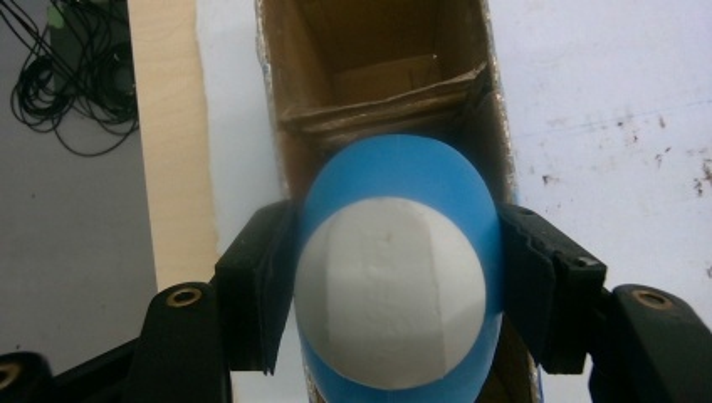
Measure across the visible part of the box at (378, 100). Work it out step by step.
True size ~ 10.6 cm
Edge pixels: (269, 100), (501, 100)
Size in pixels = 501 - 269 = 232 px
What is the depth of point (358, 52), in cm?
30.3
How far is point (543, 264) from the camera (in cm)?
7.5
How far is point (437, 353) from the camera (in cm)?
6.8
